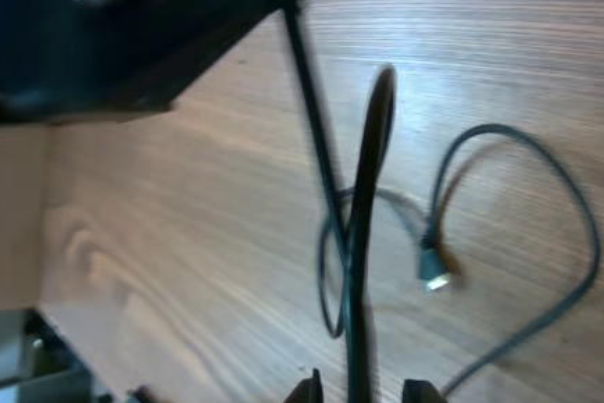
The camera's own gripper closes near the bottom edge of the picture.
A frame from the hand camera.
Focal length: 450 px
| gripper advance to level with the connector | 8 inches |
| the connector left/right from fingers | right 2 inches |
